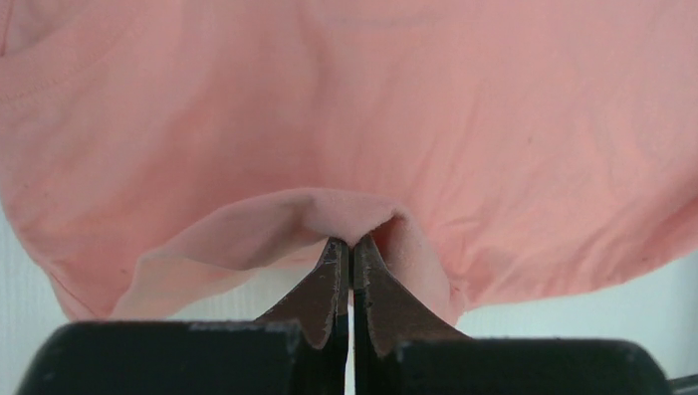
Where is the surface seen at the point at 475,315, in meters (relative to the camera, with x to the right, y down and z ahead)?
(0.091, 0.085, 0.308)

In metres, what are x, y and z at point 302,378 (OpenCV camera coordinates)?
(-0.004, 0.017, 0.041)

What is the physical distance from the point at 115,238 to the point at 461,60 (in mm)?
228

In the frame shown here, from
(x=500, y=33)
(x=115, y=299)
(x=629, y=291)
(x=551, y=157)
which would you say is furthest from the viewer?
(x=629, y=291)

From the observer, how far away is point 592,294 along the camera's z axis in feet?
1.124

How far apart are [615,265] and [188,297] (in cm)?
32.5

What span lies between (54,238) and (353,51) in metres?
0.188

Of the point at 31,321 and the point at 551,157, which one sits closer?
the point at 31,321

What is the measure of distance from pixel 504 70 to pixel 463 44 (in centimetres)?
3.5

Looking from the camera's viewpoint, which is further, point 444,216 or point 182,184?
point 444,216

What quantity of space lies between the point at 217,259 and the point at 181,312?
7.3 centimetres

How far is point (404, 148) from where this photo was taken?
270mm

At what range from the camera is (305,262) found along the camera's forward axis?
25.2 cm

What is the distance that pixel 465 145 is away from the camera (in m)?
0.284

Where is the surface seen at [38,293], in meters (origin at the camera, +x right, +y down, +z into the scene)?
(-0.159, 0.049, 0.220)

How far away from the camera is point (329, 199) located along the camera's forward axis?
15.8 centimetres

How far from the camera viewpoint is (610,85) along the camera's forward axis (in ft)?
1.036

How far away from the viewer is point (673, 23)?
12.85 inches

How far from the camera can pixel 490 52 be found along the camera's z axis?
27.9 centimetres

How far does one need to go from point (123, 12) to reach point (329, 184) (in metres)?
0.138

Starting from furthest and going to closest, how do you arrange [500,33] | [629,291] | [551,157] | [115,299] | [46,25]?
[629,291], [551,157], [500,33], [115,299], [46,25]

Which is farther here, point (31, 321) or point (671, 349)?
point (671, 349)

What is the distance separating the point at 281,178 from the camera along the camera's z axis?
0.248m
